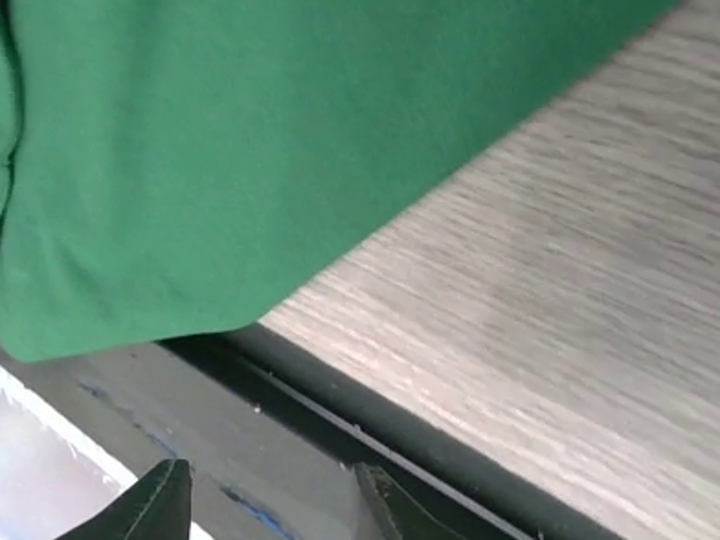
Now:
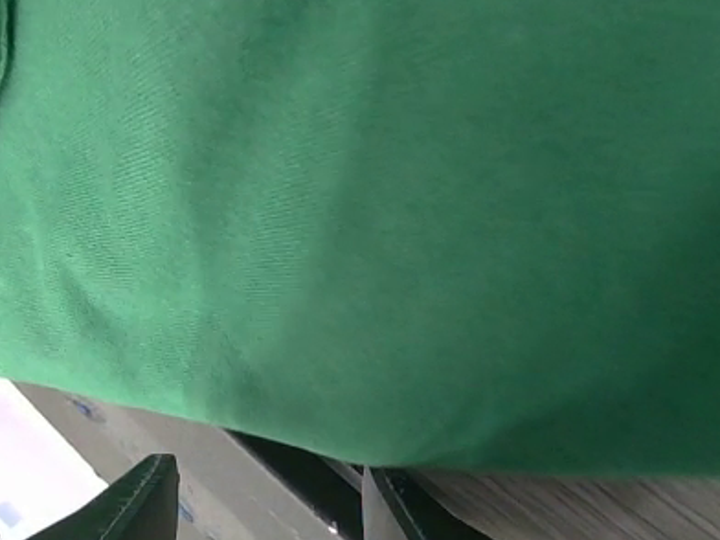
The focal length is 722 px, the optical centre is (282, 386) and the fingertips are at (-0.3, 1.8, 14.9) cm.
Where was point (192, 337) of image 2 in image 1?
[142, 269]
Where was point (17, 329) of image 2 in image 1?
[37, 305]
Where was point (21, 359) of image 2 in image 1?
[41, 330]
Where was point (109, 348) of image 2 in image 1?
[94, 294]
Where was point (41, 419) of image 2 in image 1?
[59, 419]
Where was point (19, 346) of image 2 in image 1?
[39, 318]
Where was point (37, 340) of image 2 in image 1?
[50, 309]
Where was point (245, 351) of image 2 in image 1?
[171, 269]
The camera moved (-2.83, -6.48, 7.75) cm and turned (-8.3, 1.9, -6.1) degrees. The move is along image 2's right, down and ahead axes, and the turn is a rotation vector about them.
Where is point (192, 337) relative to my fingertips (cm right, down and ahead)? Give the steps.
In image 1: (142, 269)
Lens distortion: small
Corrected for the turn = (142, 269) rotated by (8.3, -1.9, 6.1) degrees = (131, 141)
Shift in y = 141 − 337 = -196 px
Pixels from centre = 141 − 386 = -245 px
Depth = (focal length × move down − pixels from centre × move ahead) / shift = (722 × (-6.48) − (-245) × 7.75) / (-196) = (-4678.56 − (-1898.75)) / (-196) = -2779.81 / (-196) = 14.2 cm
Right of the camera = (x − centre x) × depth / focal length = (192 − 282) × 14.2 / 722 = -1.8 cm
Down from the camera = (y − centre y) × depth / focal length = (337 − 386) × 14.2 / 722 = -1.0 cm
From the fingertips = (right, down, depth) − fingertips = (-1.8, -1.0, 14.2) − (-0.3, 1.8, 14.9) = (-1.5, -2.8, -0.7) cm
Would closing now pinch that exact spot? no
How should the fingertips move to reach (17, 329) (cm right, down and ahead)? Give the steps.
In image 1: (37, 305)
Lens distortion: small
Corrected for the turn = (37, 305) rotated by (8.3, -1.9, 6.1) degrees = (18, 167)
Shift in y = 167 − 329 = -162 px
Pixels from centre = 167 − 386 = -219 px
Depth = (focal length × move down − pixels from centre × move ahead) / shift = (722 × (-6.48) − (-219) × 7.75) / (-162) = (-4678.56 − (-1697.25)) / (-162) = -2981.31 / (-162) = 18.4 cm
Right of the camera = (x − centre x) × depth / focal length = (17 − 282) × 18.4 / 722 = -6.8 cm
Down from the camera = (y − centre y) × depth / focal length = (329 − 386) × 18.4 / 722 = -1.5 cm
From the fingertips = (right, down, depth) − fingertips = (-6.8, -1.5, 18.4) − (-0.3, 1.8, 14.9) = (-6.5, -3.3, 3.5) cm
Would closing now pinch that exact spot? no
